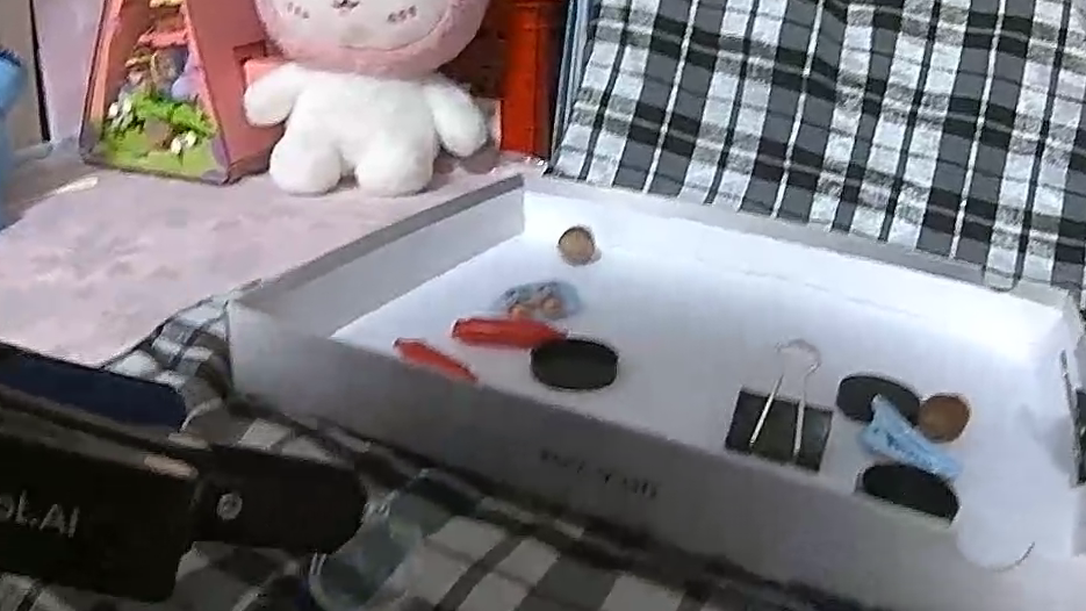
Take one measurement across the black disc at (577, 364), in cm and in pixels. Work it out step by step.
Physical size ≈ 3.3 cm
Endpoints: (531, 364), (618, 364)
Apparent size = 618 − 531 = 87 px
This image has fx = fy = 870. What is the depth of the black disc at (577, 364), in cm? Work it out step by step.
Depth = focal length × physical size ÷ apparent size = 870 × 3.3 ÷ 87 = 33.0 cm
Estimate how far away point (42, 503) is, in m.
0.107
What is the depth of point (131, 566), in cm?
11.7
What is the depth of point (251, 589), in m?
0.221
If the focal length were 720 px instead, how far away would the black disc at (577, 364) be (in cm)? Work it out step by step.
Depth = focal length × physical size ÷ apparent size = 720 × 3.3 ÷ 87 = 27.3 cm
